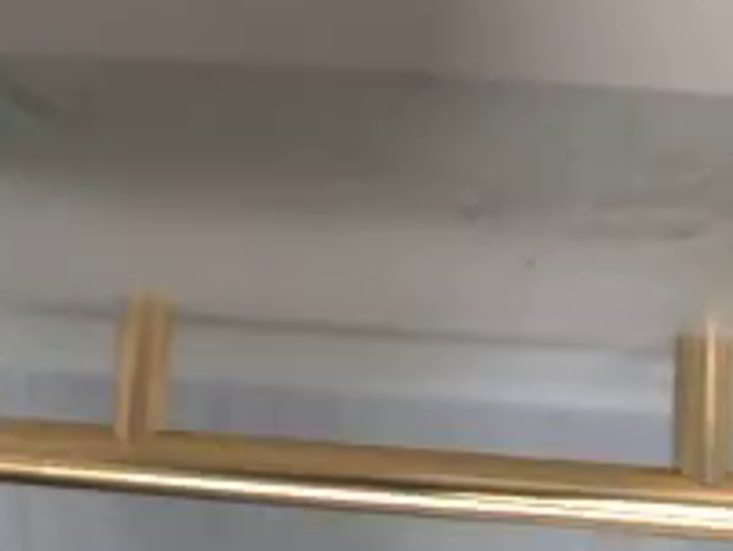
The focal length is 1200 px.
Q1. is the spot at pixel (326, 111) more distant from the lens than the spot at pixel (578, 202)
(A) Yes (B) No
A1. (B)

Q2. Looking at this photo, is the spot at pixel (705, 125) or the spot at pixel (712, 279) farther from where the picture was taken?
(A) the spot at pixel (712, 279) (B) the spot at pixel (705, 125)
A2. (A)

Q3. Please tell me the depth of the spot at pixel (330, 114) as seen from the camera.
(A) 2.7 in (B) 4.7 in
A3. (B)

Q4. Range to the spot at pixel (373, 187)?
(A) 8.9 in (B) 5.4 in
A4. (B)

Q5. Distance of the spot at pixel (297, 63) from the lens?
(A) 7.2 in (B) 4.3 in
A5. (B)

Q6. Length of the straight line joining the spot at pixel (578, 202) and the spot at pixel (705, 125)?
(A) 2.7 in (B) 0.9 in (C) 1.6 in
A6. (B)

